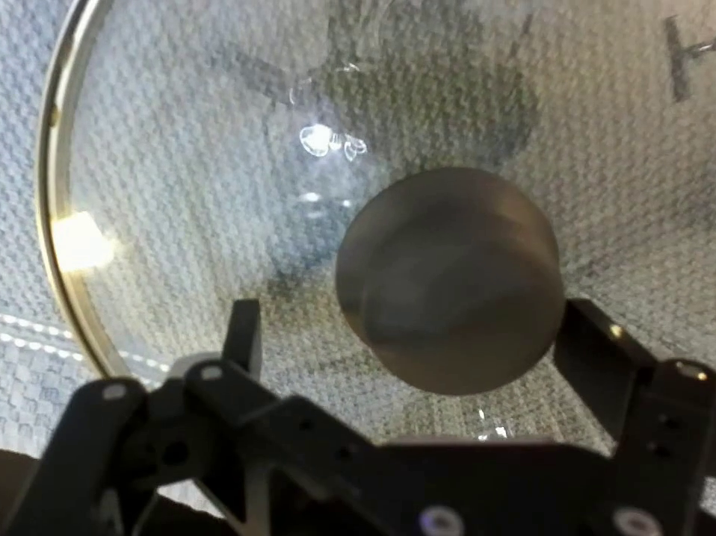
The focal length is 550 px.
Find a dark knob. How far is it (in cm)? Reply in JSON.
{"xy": [449, 287], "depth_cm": 13.3}
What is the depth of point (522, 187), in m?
0.180
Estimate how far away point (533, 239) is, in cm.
13.6
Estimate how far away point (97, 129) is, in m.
0.178
